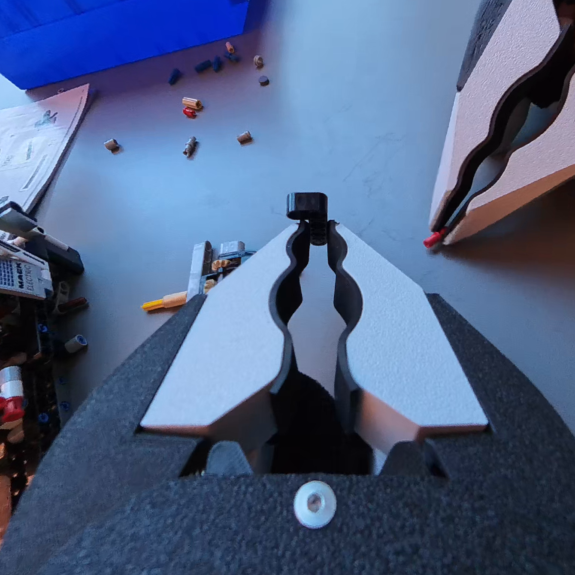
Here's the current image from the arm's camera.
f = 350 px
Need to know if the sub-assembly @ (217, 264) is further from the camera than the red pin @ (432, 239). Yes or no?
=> yes
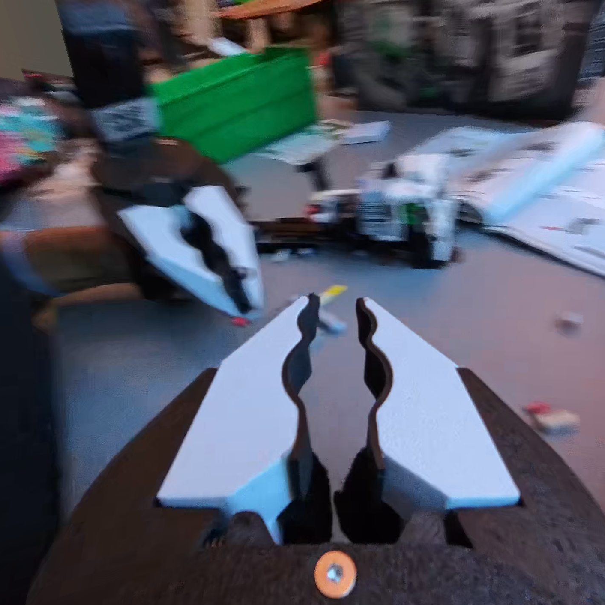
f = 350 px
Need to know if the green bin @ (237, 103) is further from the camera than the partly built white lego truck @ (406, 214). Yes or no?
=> yes
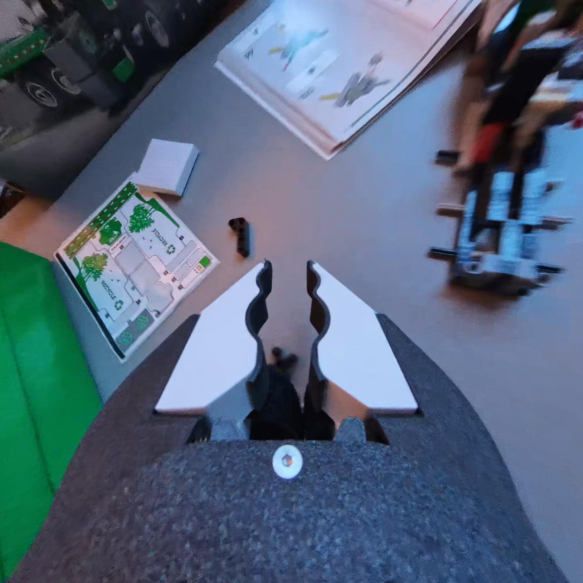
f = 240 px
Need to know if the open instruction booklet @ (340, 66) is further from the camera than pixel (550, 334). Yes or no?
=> yes
